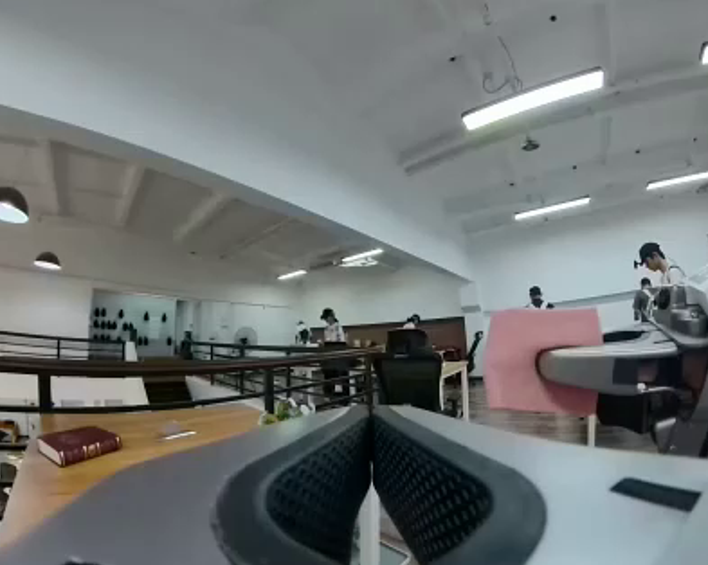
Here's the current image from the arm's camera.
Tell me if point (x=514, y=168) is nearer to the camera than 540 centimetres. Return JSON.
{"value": true}
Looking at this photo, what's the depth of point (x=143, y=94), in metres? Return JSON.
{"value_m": 1.219}
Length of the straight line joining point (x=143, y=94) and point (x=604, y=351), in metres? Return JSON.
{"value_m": 2.173}
